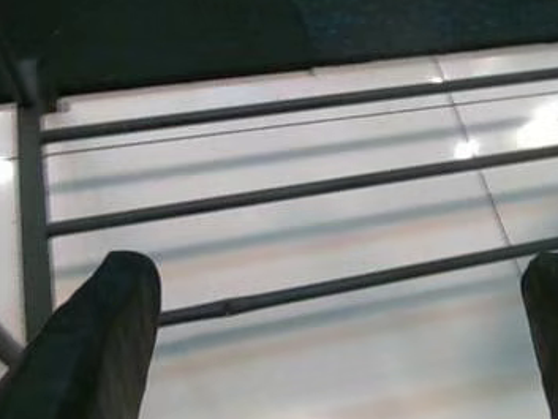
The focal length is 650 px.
Of the point at (176, 212) and the point at (0, 225), the one with the larger depth is the point at (0, 225).
Going straight from the point at (207, 364) to the point at (309, 309) covers 0.13 meters.
The camera sees the point at (192, 60) at a depth of 0.85 meters.
The vector from the point at (176, 212) to the point at (199, 173) has a length of 0.16 meters.
The estimated depth of the point at (309, 309) from the camera is 0.73 meters.
Taking depth into account, the point at (192, 60) and the point at (228, 228) are 0.25 meters apart.
From where the picture was taken, the point at (207, 364) is about 0.69 meters away.
